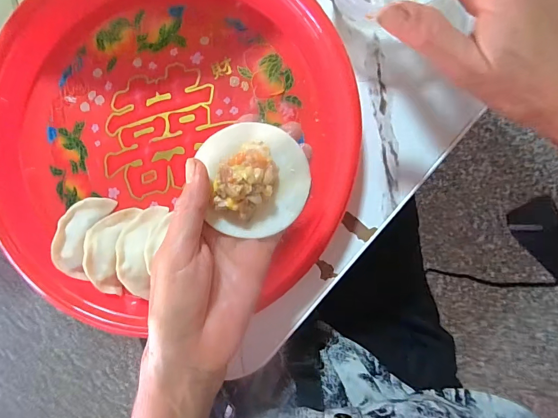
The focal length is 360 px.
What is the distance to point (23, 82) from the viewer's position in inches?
11.63

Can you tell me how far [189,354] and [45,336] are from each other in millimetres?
1017

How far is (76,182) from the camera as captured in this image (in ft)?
1.007

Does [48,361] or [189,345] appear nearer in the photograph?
[189,345]

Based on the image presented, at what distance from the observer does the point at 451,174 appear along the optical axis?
0.972 m

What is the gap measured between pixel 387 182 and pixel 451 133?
63mm

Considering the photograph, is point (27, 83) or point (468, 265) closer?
point (27, 83)

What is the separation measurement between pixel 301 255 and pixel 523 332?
90.6 cm

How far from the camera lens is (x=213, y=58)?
1.012 ft

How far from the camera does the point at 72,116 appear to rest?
30.6cm

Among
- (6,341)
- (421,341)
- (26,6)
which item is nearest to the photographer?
(26,6)

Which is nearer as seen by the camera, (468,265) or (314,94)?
(314,94)

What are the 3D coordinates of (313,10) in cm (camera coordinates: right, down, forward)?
(2.4, -15.2, 28.4)

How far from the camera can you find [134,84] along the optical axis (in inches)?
12.14

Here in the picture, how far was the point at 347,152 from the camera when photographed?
28.5 cm

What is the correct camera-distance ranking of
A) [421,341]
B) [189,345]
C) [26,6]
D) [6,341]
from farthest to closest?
[6,341], [421,341], [26,6], [189,345]

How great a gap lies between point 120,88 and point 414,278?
1.369 ft

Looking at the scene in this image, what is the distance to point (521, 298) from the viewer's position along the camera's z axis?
954mm

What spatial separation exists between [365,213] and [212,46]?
0.638 ft

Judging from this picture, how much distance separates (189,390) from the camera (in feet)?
0.704

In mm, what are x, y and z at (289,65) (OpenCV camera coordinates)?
(6, -122, 312)

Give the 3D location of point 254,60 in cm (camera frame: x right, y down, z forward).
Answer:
(-2.3, -12.7, 30.9)

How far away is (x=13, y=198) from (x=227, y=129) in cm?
21.9
